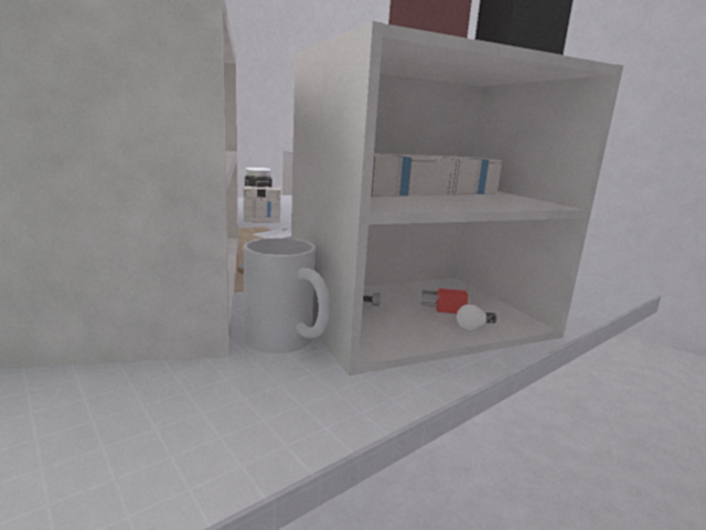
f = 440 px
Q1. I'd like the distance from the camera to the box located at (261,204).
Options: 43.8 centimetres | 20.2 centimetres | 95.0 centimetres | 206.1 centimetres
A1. 95.0 centimetres

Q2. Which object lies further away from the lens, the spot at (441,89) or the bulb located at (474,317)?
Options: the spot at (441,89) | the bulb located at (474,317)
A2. the spot at (441,89)

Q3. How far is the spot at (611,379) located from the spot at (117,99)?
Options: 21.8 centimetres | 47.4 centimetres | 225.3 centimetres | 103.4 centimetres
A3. 225.3 centimetres

